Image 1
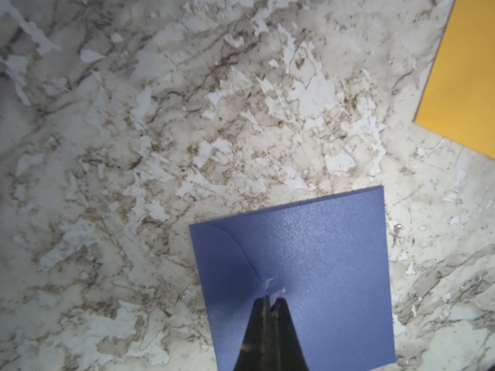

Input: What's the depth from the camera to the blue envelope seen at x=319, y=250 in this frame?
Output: 4.5 in
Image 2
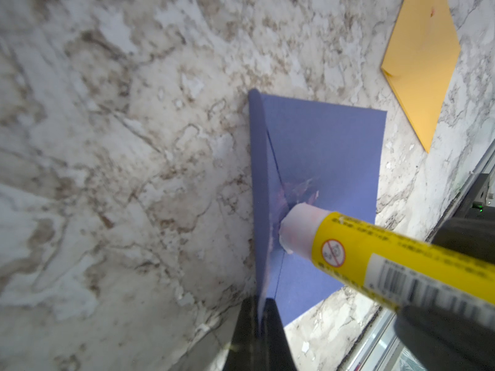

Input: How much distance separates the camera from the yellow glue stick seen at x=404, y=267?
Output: 2.2 in
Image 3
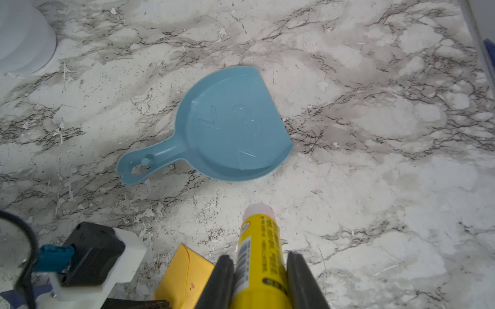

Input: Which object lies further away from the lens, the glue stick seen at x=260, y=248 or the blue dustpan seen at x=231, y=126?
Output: the blue dustpan
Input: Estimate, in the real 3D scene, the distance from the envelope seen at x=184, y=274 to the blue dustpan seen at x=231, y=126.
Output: 7.1 in
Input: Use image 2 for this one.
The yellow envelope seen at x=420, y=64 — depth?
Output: 6.2 in
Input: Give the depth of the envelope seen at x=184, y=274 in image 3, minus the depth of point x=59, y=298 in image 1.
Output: 5.4 in
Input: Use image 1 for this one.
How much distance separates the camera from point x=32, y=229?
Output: 4.2 in
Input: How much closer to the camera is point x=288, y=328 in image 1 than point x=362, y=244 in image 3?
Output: 6.4 in
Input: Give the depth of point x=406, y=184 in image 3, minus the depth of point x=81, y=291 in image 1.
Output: 5.2 in
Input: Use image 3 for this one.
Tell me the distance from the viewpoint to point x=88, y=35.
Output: 12.7 in
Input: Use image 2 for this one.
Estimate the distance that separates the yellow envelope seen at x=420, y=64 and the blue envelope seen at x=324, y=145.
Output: 5.0 in
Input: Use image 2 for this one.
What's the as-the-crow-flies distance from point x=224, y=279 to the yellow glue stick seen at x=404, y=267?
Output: 2.5 in
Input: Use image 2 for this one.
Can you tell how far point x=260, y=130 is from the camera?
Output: 3.2 in
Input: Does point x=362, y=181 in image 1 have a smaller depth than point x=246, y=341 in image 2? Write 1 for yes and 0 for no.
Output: 0
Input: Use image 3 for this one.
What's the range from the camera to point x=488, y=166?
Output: 9.3 in
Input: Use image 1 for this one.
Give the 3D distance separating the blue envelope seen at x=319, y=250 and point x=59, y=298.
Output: 5.3 in
